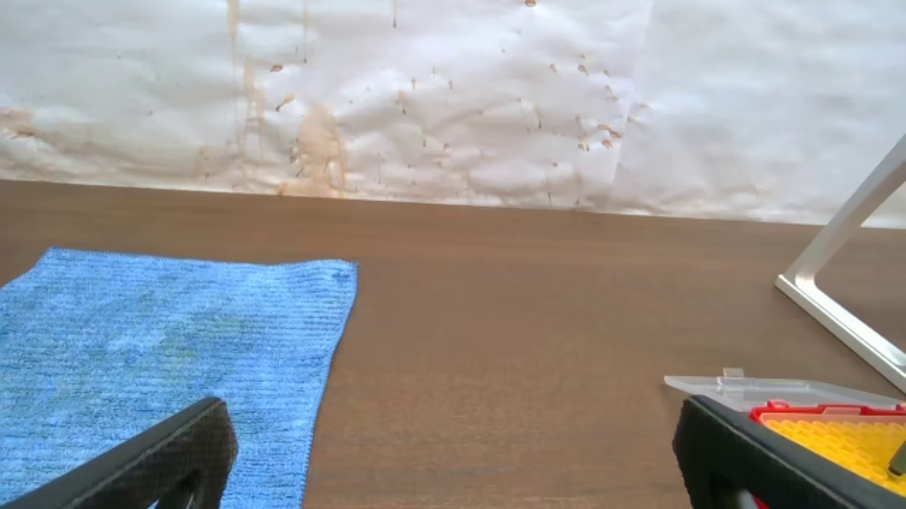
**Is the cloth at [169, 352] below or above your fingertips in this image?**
above

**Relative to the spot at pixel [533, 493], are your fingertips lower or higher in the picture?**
higher

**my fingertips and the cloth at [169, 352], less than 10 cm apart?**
no

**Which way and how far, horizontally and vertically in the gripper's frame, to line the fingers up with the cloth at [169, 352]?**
left by 21.7 cm / down by 14.3 cm

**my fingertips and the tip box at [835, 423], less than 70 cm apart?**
yes

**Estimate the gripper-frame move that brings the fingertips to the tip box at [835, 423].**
right by 23.7 cm / down by 14.7 cm / forward by 15.3 cm

